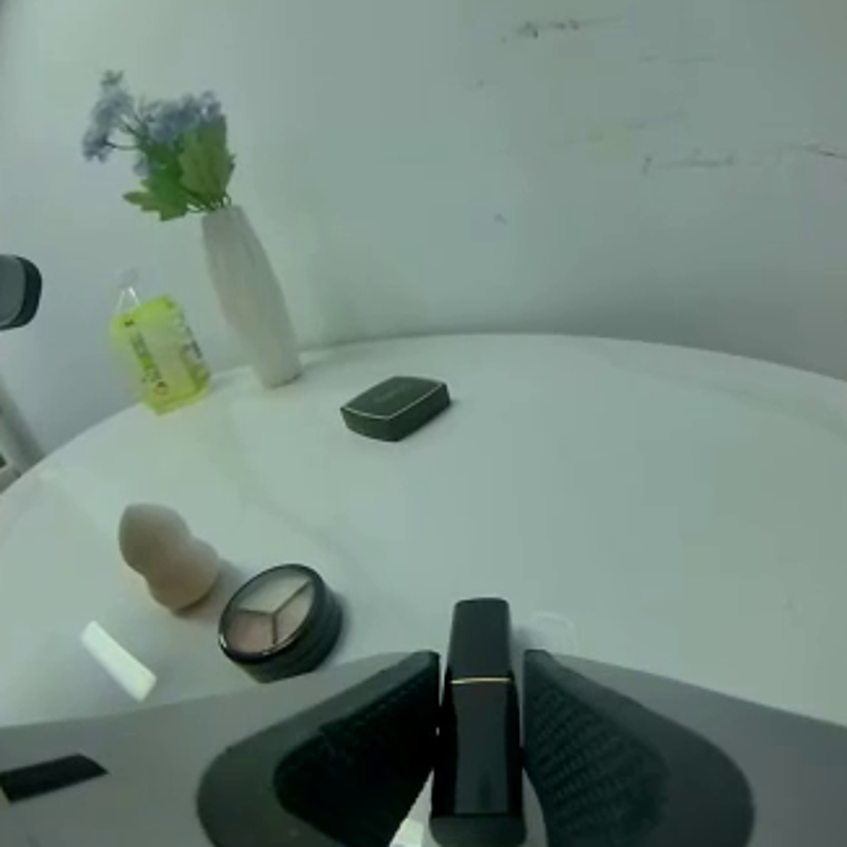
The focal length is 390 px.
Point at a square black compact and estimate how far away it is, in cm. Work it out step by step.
Position in the image: (396, 406)
Edges: (355, 431), (440, 382)
Size in pixels = √((440 - 355)² + (431 - 382)²) = 98 px
Real size ≈ 7.4 cm
Depth = focal length × real size / size in pixels = 390 × 7.4 / 98 = 29.4 cm
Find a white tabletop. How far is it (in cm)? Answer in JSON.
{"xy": [809, 546], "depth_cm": 14.1}
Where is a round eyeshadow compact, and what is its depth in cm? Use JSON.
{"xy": [276, 619], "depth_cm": 13.7}
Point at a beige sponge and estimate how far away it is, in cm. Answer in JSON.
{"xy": [172, 557], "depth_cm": 15.7}
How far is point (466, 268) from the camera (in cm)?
43.8
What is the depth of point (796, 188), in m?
0.275
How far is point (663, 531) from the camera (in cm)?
16.7
